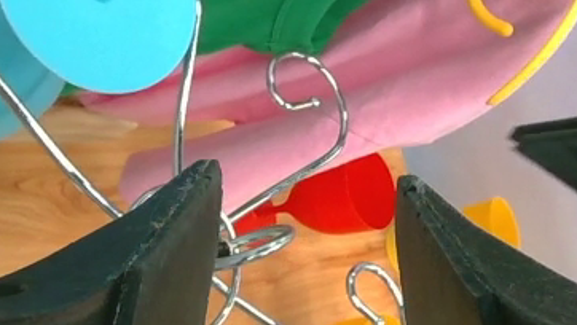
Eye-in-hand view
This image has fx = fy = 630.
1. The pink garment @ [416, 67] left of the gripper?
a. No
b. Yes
a.
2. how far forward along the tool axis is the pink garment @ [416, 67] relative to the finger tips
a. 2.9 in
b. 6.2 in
b.
